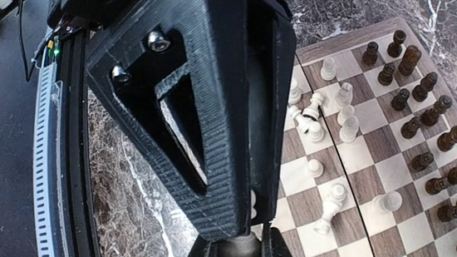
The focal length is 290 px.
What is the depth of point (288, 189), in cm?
25.0
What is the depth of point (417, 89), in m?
0.245
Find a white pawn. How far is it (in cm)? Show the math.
Position in the image: (327, 73)
Opposite edges: (328, 57), (328, 80)
Apparent size = 80 − 57 = 23 px
True size ≈ 2.4 cm
Distance = focal length × true size ÷ apparent size = 290 × 2.4 ÷ 23 = 30.3 cm
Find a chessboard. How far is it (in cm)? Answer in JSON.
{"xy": [401, 250], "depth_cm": 19.8}
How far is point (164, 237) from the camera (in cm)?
28.1
